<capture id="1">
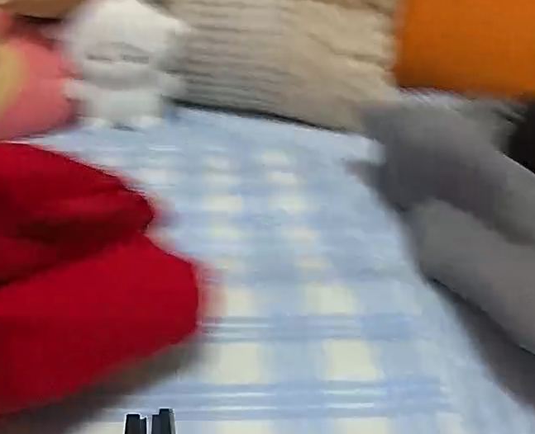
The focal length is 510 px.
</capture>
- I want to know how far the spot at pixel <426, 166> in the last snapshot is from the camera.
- Approximately 38.0 centimetres.
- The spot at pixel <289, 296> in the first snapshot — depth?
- About 30.3 centimetres from the camera.
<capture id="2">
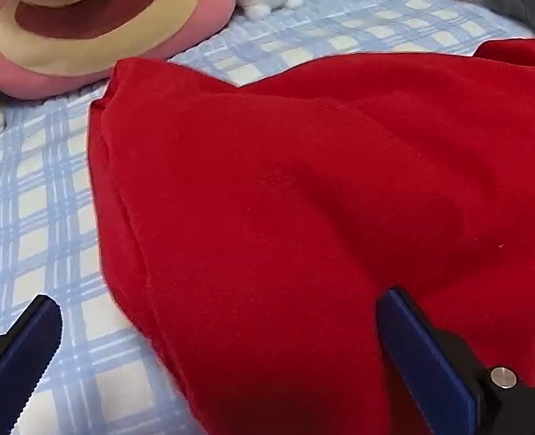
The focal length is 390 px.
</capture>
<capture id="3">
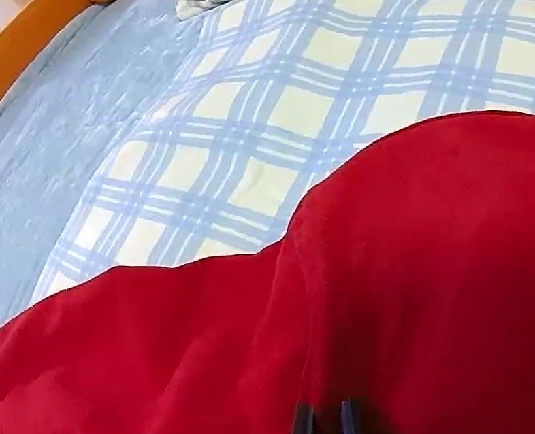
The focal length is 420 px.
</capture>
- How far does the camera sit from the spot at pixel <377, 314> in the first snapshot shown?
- The camera is 29.4 centimetres from the spot at pixel <377, 314> in the first snapshot shown.
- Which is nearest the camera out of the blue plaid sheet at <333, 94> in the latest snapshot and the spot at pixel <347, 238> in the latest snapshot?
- The spot at pixel <347, 238> in the latest snapshot is the nearer one.
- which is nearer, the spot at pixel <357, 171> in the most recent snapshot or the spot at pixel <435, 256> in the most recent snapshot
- The spot at pixel <435, 256> in the most recent snapshot is nearer the lens.
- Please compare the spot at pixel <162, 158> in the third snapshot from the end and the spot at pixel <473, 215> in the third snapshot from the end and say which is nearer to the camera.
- the spot at pixel <473, 215> in the third snapshot from the end
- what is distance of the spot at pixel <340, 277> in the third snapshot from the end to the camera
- Approximately 32.7 centimetres.
